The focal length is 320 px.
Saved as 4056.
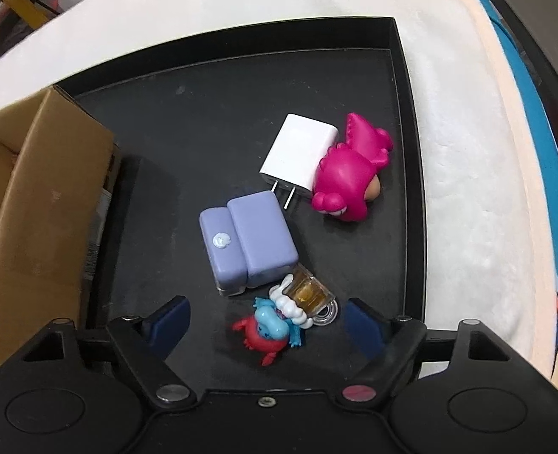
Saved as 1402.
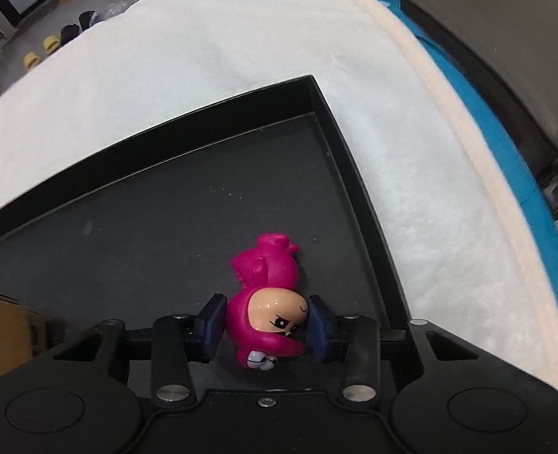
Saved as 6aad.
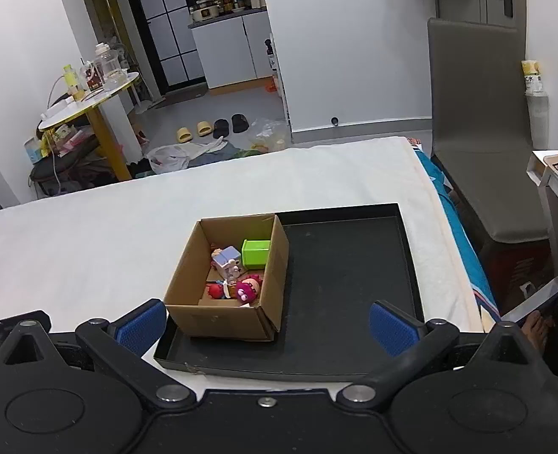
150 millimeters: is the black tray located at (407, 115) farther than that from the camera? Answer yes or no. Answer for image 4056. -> Yes
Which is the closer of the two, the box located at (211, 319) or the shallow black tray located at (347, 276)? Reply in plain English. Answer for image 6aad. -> Comparing the box located at (211, 319) and the shallow black tray located at (347, 276), the smaller distance from the camera belongs to the box.
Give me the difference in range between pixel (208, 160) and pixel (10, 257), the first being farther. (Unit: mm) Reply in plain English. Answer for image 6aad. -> Subtracting the depth of pixel (10, 257) from that of pixel (208, 160) gives 1048 millimeters.
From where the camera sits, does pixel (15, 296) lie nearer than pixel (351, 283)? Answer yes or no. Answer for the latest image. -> No
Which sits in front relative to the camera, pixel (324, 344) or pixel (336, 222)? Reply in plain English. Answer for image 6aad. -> Of pixel (324, 344) and pixel (336, 222), the shallower in depth is pixel (324, 344).
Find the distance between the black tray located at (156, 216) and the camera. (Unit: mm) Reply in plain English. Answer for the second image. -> From where the picture was taken, the black tray located at (156, 216) is about 202 millimeters away.
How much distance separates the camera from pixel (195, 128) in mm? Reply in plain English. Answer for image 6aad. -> Relative to the camera, pixel (195, 128) sits at a depth of 2258 millimeters.
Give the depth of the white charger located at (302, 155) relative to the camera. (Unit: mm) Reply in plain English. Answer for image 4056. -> Looking through the camera, the white charger located at (302, 155) is about 200 millimeters away.
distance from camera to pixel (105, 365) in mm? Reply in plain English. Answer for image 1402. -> The distance between the lens and pixel (105, 365) is 63 millimeters.
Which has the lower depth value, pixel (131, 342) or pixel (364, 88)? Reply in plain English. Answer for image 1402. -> Of pixel (131, 342) and pixel (364, 88), the one in front from the camera's view is pixel (131, 342).
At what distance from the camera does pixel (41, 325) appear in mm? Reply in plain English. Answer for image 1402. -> Pixel (41, 325) lies at roughly 165 millimeters from the camera.
